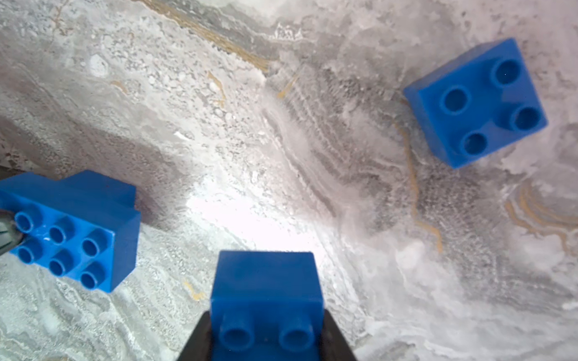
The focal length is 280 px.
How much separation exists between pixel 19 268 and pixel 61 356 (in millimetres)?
70

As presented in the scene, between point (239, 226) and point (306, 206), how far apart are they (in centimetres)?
3.7

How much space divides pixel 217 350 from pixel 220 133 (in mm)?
88

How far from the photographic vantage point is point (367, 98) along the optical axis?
0.125 m

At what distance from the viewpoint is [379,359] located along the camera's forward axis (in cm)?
16.7

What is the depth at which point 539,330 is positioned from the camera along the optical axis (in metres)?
0.151

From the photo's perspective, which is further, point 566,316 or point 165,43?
point 566,316

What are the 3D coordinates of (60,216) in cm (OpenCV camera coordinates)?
(-9.8, 1.4, 11.2)

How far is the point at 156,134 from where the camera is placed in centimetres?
13.9

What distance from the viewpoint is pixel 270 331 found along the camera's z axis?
0.081 meters

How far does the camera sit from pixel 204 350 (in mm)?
78

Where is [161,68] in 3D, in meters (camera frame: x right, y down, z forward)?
(-0.062, -0.051, 0.129)

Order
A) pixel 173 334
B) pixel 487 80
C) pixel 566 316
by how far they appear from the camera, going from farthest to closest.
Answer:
pixel 173 334 → pixel 566 316 → pixel 487 80

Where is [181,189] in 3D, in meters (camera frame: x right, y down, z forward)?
(-0.059, 0.004, 0.147)

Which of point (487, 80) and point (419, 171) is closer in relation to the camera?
point (487, 80)

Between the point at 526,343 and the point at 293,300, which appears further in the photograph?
the point at 526,343

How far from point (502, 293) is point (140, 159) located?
0.190 m

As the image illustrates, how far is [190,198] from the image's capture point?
0.148 m

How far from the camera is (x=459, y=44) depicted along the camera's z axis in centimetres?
11.6

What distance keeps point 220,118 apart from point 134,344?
6.20 inches

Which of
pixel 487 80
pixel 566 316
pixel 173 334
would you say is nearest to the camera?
pixel 487 80

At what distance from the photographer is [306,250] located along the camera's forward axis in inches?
5.93

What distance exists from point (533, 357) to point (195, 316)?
178 mm
